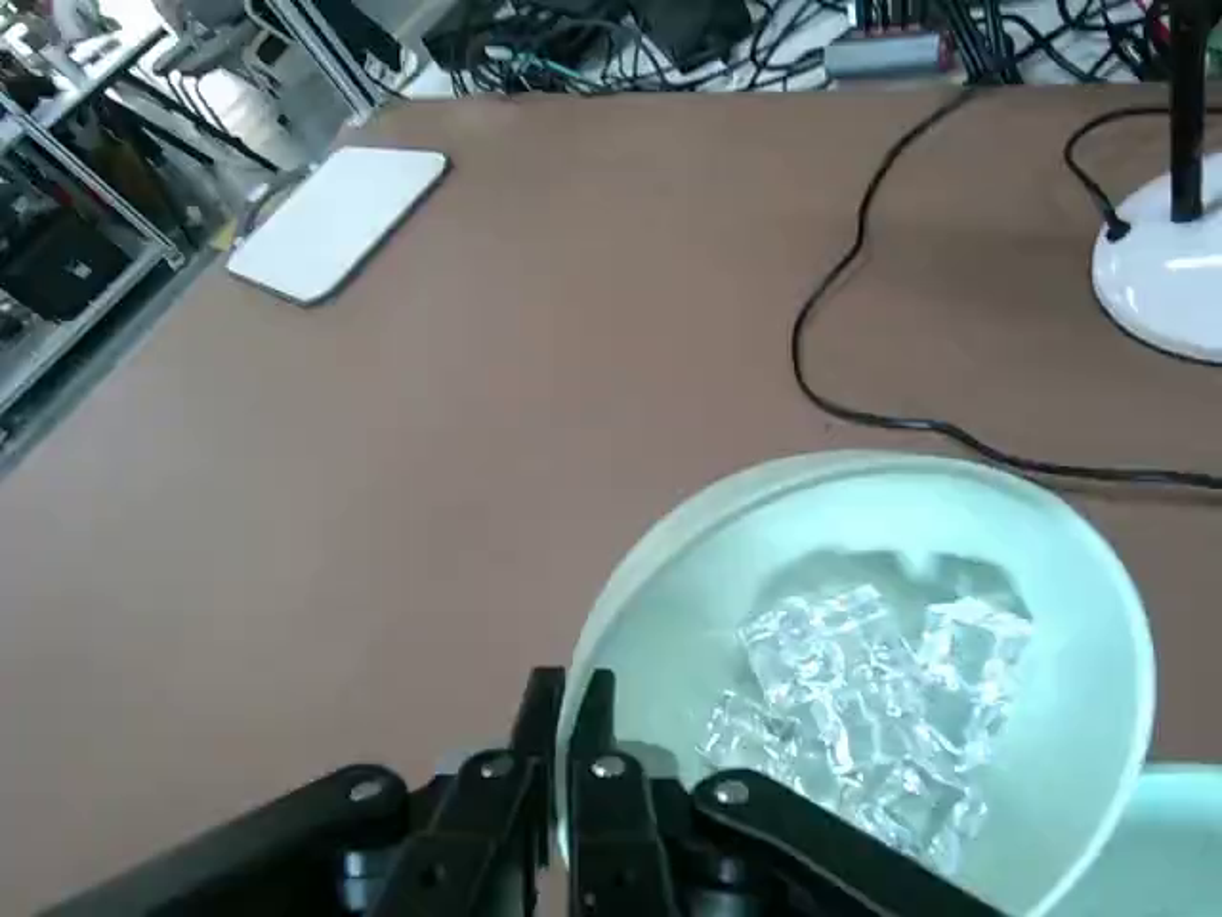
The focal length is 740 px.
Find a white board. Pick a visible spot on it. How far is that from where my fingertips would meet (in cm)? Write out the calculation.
Where the fingertips would meet: at (575, 709), depth ≈ 15.6 cm
White board: at (340, 211), depth ≈ 91.2 cm
Ahead = object depth − fingertip depth = 91.2 − 15.6 = 75.6 cm
Right of the fingertips ≈ -33.0 cm
Down from the fingertips ≈ -37.0 cm
Straight-line distance = √(ahead² + right² + down²) = √(75.6² + (-33.0)² + (-37.0)²) = 90.4 cm
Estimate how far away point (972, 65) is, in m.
0.527
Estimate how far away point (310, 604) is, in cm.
52.8
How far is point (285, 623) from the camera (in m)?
0.528
